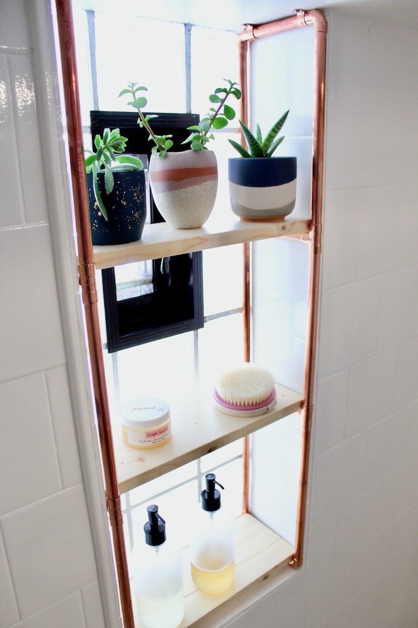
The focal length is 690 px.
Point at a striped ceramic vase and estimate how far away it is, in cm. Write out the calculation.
Position in the image: (184, 186)
Edge pixels: (184, 150), (184, 229)
Span in pixels = 229 - 150 = 79 px
Real span ≈ 10.7 cm
Distance from the camera = focal length × real span / span in pixels = 690 × 10.7 / 79 = 93.5 cm
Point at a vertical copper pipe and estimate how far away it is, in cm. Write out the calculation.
Position in the image: (315, 228)
Edge pixels: (300, 13), (300, 563)
Span in pixels = 563 - 13 = 550 px
Real span ≈ 84.1 cm
Distance from the camera = focal length × real span / span in pixels = 690 × 84.1 / 550 = 105.5 cm
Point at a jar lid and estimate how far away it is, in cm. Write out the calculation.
Position in the image: (145, 412)
Edge pixels: (121, 415), (169, 410)
Span in pixels = √((169 - 121)² + (415 - 410)²) = 48 px
Real span ≈ 7.3 cm
Distance from the camera = focal length × real span / span in pixels = 690 × 7.3 / 48 = 104.9 cm
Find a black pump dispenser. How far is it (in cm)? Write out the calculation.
Position in the image: (154, 527)
Edge pixels: (152, 504), (155, 544)
Span in pixels = √((155 - 152)² + (544 - 504)²) = 40 px
Real span ≈ 6.1 cm
Distance from the camera = focal length × real span / span in pixels = 690 × 6.1 / 40 = 105.2 cm
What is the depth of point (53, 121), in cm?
79.4
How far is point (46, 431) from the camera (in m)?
0.870
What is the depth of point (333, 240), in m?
1.128
